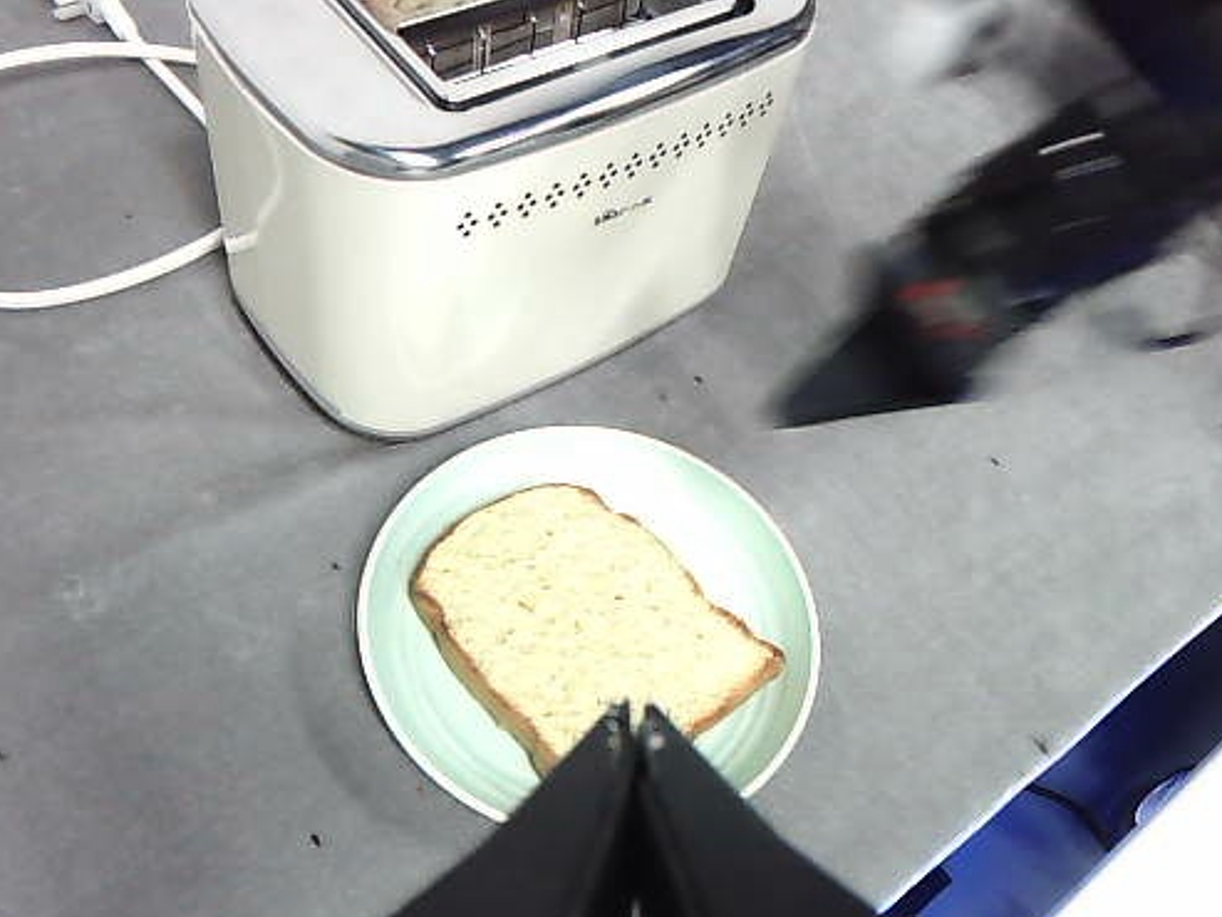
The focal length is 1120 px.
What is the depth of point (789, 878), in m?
0.09
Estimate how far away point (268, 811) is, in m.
0.44
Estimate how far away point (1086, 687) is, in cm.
53.4
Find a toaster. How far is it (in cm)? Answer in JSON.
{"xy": [454, 291], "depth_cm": 45.3}
